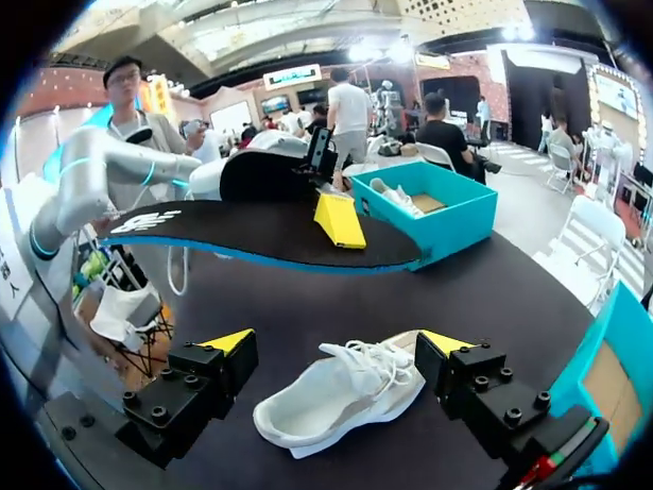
Operator: the depth at the insole at (x=269, y=236) (cm)? Roughly is fine.
Robot: The camera is 12 centimetres from the insole at (x=269, y=236).
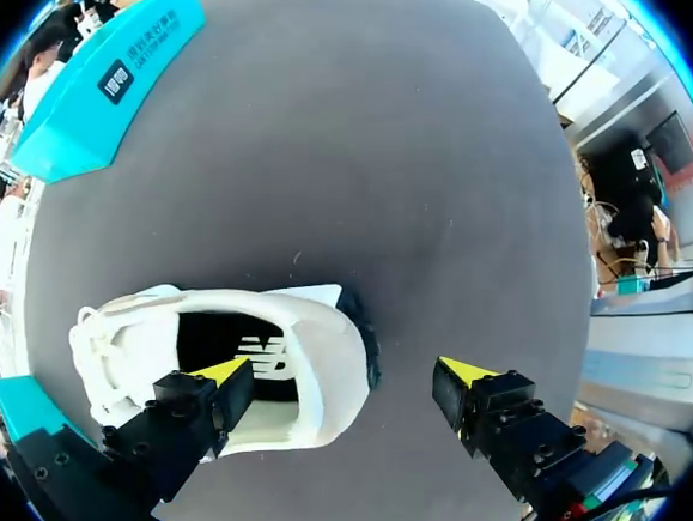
Operator: the depth at the spot at pixel (x=402, y=186) (cm)? Roughly is fine.
Robot: The camera is 21 centimetres from the spot at pixel (x=402, y=186).
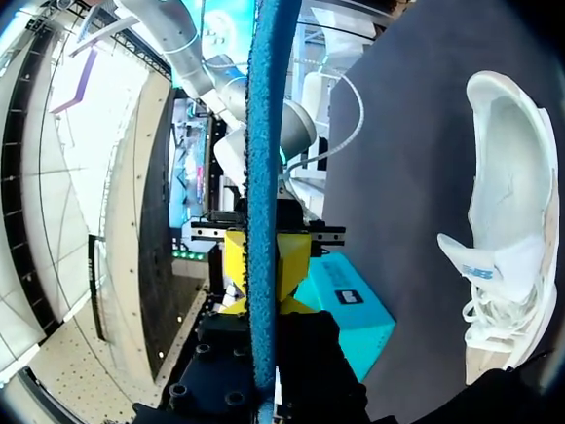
Operator: the depth at the spot at pixel (x=328, y=176) (cm)? Roughly is fine.
Robot: The camera is 88 centimetres from the spot at pixel (x=328, y=176).
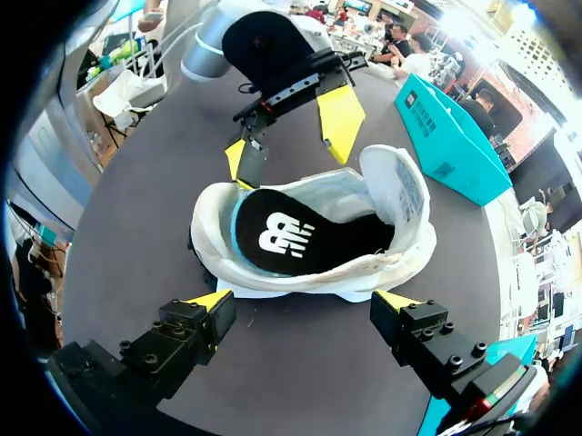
Operator: the depth at the spot at pixel (x=377, y=172) (cm)? Roughly is fine.
Robot: The camera is 12 centimetres from the spot at pixel (x=377, y=172).
